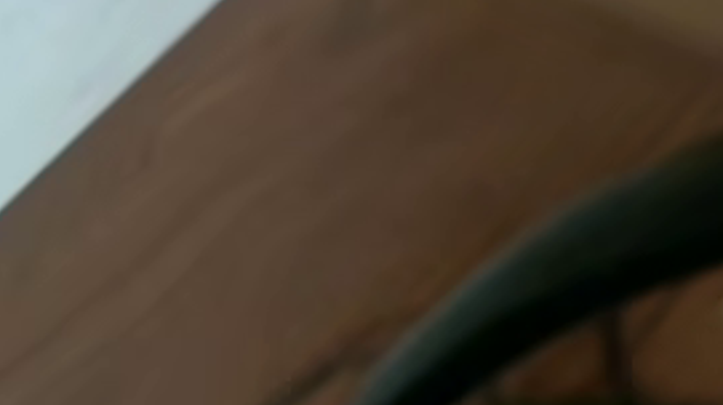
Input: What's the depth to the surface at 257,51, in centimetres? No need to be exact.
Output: Roughly 46 centimetres
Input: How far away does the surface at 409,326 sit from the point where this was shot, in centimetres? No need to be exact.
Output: Roughly 33 centimetres
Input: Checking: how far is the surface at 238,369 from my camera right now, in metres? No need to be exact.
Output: Roughly 0.36 metres
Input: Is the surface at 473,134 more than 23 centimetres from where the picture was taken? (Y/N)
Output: Y
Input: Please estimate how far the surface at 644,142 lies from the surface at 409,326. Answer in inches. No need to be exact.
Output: Roughly 4 inches
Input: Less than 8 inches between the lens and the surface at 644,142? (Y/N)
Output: N
